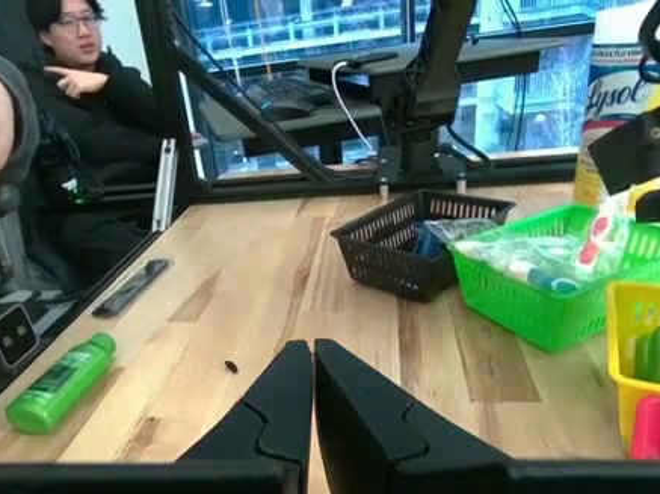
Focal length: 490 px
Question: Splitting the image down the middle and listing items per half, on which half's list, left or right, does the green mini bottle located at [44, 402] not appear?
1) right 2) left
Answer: 1) right

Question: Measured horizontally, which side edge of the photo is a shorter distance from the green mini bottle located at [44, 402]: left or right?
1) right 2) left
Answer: 2) left

